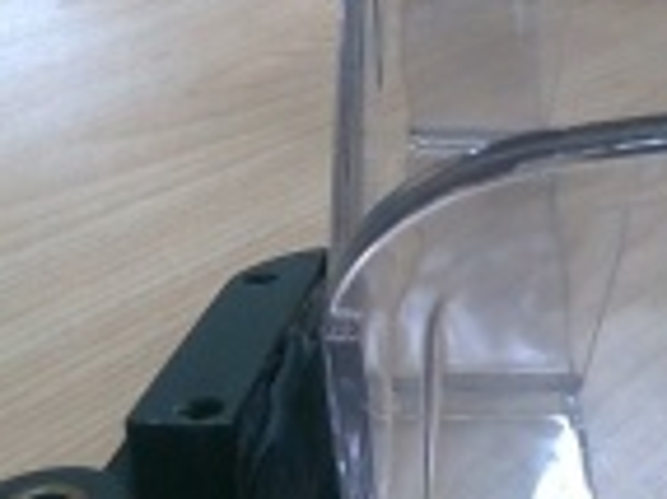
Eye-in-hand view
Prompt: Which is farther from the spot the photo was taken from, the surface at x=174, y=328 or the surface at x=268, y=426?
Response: the surface at x=174, y=328

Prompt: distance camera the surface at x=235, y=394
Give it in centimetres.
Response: 8.2 cm

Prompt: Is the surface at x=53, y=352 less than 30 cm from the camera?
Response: yes

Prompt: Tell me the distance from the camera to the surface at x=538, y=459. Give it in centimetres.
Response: 20.7 cm

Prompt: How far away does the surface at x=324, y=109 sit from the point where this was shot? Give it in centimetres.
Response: 28.3 cm

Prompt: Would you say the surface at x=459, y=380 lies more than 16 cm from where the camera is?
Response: yes

